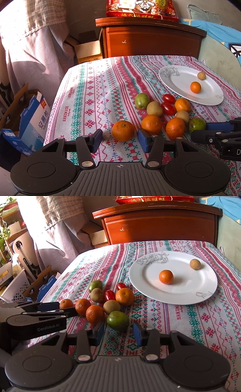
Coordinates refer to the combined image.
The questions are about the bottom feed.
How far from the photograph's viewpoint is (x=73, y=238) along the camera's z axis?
52.6 centimetres

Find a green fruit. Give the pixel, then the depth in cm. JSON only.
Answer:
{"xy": [117, 320], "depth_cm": 15.6}

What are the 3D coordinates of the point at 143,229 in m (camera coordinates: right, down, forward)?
(0.085, -0.235, 0.368)

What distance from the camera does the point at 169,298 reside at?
7.04 inches

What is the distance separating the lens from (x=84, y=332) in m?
0.09

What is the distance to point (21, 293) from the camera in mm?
518

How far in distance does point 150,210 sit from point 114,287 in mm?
300

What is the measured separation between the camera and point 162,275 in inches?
8.12

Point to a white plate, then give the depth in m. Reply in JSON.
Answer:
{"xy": [150, 279], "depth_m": 0.235}

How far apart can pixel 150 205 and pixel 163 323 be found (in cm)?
35.9

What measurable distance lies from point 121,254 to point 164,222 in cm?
19.7

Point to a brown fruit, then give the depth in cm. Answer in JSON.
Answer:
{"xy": [195, 264], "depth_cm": 21.4}

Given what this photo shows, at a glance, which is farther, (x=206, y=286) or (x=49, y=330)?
(x=206, y=286)

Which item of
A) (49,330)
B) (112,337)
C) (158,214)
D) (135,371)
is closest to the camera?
(135,371)

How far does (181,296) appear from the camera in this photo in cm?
17.9

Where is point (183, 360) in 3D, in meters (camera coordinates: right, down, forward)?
(0.035, 0.036, 0.048)

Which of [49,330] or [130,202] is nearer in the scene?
[49,330]

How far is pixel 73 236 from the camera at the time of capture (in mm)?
518

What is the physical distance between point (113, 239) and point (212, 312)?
41.5 centimetres

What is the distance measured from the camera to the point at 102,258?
1.259 ft
